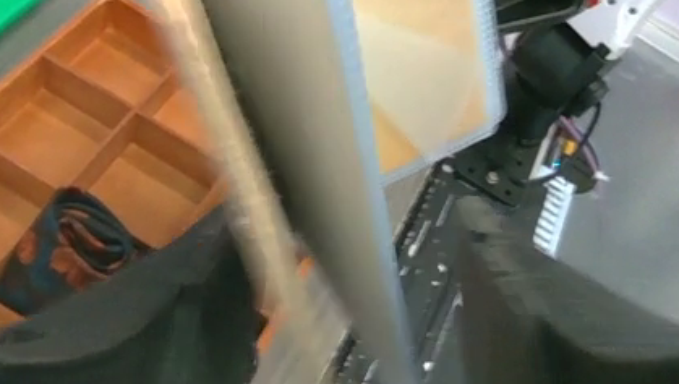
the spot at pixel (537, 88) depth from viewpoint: 61.5 cm
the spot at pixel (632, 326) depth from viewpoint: 7.8 cm
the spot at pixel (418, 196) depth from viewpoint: 62.9 cm
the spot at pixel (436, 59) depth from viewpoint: 15.8 cm
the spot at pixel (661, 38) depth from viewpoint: 85.4 cm
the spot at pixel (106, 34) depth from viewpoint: 59.8 cm
